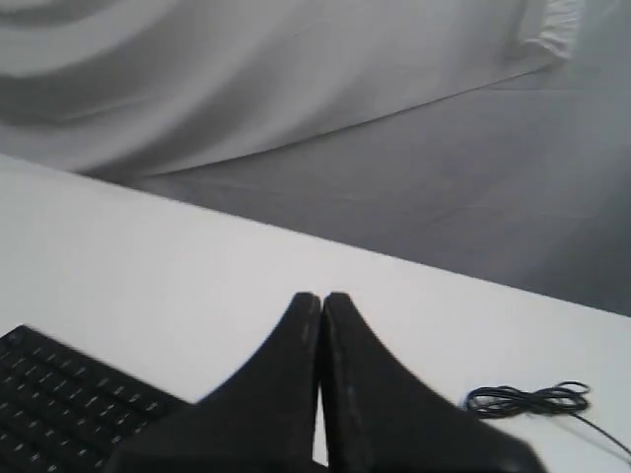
<question>You're looking through the wrist camera. How would you move to aim straight at the coil? Use inches.</question>
<answer>right: 8 / down: 10</answer>
<question>In the robot's wrist image, does the tool tip move up or down to aim at the keyboard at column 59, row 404?</question>
<answer>down</answer>
<question>What left-right shift would put the TCP in line with the keyboard? Use inches.</question>
<answer>left: 8</answer>
<question>distance from camera to the keyboard? Use inches. Number only.</question>
<answer>16</answer>
<question>What is the depth gap between the gripper fingertips and the coil, along the approach direction only? Use inches. Number only.</question>
<answer>11</answer>
